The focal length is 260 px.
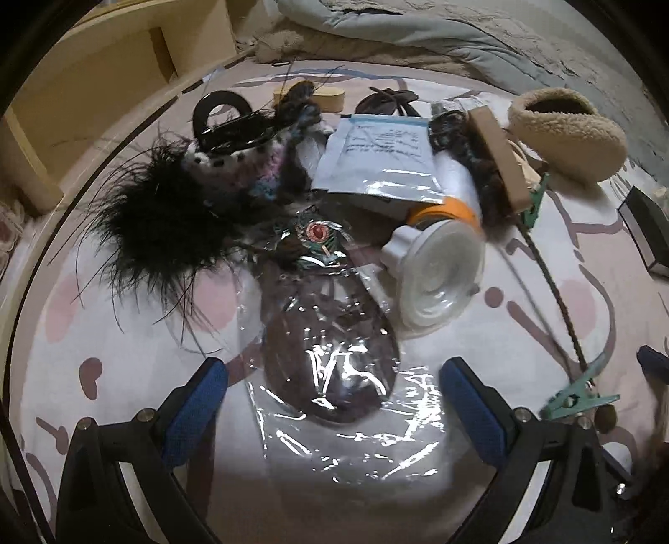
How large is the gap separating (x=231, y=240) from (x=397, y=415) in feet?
0.433

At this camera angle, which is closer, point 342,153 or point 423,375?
point 423,375

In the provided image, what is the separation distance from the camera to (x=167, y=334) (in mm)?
122

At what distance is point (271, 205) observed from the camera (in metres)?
0.139

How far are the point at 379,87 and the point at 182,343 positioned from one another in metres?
0.332

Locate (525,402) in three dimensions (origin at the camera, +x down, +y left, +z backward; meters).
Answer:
(0.058, -0.099, -0.097)

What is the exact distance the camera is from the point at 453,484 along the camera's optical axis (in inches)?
3.33

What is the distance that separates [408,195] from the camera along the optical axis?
0.415ft

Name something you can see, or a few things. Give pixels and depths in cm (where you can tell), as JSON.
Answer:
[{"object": "orange-capped clear jar", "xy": [438, 259]}, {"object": "wooden shelf", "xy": [104, 83]}, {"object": "paper packet", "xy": [382, 159], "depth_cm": 13.7}]

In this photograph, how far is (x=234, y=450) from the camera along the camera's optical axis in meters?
0.096

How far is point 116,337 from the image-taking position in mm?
120

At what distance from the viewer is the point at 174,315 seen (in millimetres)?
128

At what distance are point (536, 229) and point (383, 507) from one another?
0.682ft

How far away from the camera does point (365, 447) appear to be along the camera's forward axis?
0.323ft

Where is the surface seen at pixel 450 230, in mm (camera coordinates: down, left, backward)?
(-25, -49, -98)

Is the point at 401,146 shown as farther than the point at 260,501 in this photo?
Yes

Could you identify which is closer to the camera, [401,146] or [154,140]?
[401,146]
